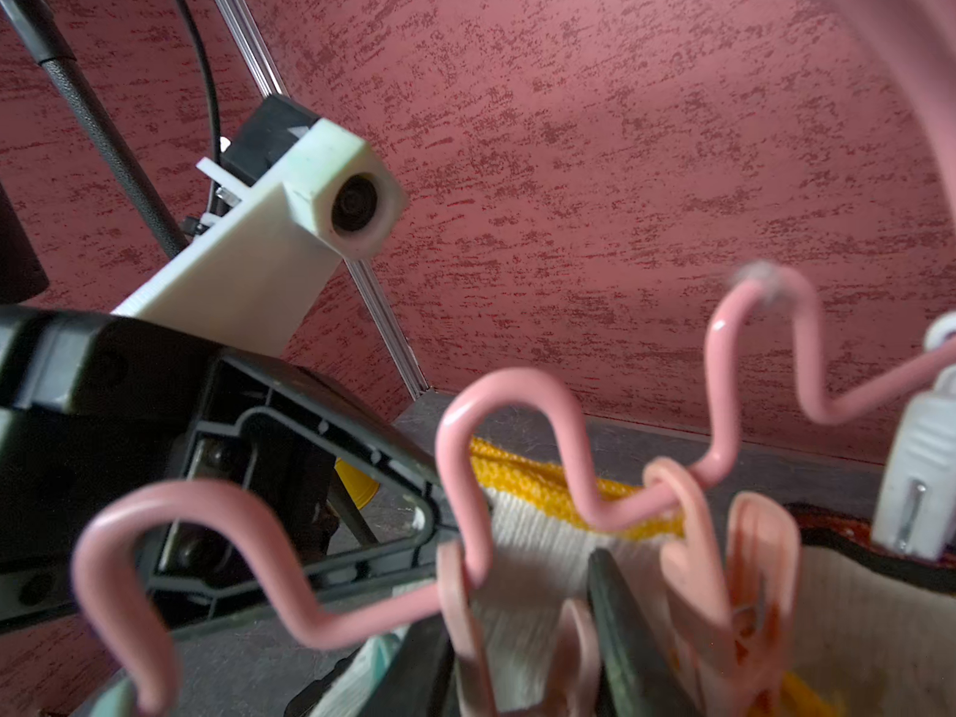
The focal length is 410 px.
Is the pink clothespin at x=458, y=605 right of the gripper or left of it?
My answer: left.

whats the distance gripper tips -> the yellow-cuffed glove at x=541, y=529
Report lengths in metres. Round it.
0.01 metres away.

